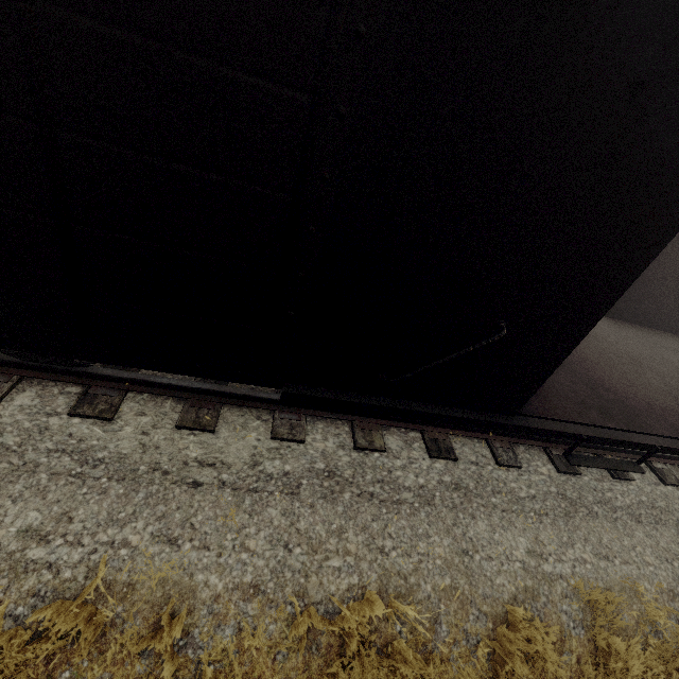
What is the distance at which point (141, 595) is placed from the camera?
274 cm

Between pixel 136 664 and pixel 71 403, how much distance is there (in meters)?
2.44

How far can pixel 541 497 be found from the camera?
4539mm

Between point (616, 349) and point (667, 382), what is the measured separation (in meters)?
0.81

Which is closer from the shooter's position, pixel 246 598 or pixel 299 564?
pixel 246 598

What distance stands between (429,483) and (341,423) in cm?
130

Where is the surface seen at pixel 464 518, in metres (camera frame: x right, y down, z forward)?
(1.49, 2.14, 4.06)

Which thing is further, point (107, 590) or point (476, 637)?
point (476, 637)

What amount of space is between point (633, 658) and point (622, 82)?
16.0 ft

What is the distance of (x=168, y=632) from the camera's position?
2.56 m

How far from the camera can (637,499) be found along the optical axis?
4988 millimetres

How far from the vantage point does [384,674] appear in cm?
279

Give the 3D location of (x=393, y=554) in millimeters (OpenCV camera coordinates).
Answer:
(551, 2209, 3490)

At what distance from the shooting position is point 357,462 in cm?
408

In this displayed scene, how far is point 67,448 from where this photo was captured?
3.29 meters

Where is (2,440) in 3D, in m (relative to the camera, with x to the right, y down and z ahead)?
(-3.15, 0.95, 3.18)

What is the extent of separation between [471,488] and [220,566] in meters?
3.03

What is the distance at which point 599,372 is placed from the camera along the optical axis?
4953 mm

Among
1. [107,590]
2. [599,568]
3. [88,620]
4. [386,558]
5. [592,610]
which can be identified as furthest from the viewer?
[599,568]

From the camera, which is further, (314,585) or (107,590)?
(314,585)

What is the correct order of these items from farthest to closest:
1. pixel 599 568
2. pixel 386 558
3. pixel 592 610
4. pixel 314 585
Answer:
pixel 599 568
pixel 592 610
pixel 386 558
pixel 314 585

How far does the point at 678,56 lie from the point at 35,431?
5506 millimetres

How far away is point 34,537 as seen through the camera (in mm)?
2773
